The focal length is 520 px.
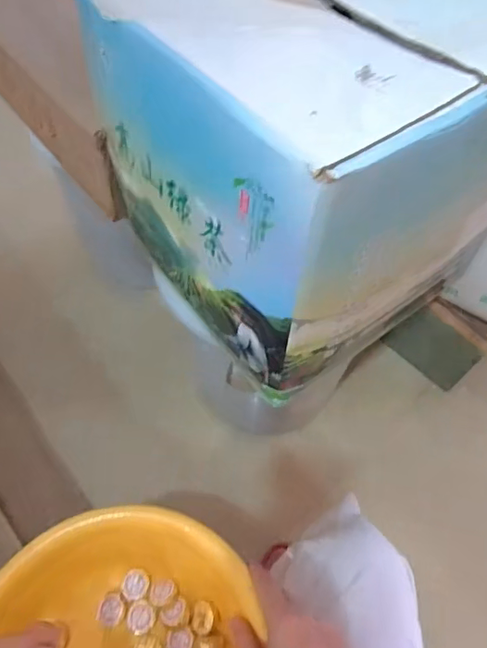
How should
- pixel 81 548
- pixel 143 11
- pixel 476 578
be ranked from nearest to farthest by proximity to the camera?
pixel 143 11 → pixel 81 548 → pixel 476 578

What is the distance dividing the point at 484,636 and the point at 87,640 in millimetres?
773

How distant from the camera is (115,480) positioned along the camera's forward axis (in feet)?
3.683

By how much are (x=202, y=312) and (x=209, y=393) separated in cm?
49.5

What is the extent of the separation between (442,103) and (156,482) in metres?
0.934

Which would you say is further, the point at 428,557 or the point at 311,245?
the point at 428,557

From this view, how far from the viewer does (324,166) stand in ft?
1.164

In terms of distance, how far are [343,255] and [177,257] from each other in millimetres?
270

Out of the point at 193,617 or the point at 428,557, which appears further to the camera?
the point at 428,557

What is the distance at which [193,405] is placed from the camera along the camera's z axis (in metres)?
1.161

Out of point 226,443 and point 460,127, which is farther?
point 226,443

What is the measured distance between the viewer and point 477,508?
3.657 feet

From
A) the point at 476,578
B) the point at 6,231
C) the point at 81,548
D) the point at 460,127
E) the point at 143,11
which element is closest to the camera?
the point at 460,127

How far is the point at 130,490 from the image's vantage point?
3.654ft

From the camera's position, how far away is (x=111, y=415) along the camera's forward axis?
46.55 inches

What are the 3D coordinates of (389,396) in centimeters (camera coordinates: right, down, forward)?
(32.9, 15.4, 120.3)

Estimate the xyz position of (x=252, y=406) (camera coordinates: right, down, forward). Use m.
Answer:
(0.019, 0.166, 1.136)

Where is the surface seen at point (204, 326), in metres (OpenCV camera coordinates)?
(-0.053, -0.001, 0.711)

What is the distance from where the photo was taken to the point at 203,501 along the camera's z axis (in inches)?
43.07

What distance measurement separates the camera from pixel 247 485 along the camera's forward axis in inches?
43.15

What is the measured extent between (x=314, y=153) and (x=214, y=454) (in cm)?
86.4

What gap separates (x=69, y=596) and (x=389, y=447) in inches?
30.32

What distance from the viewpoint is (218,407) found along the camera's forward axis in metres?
1.149
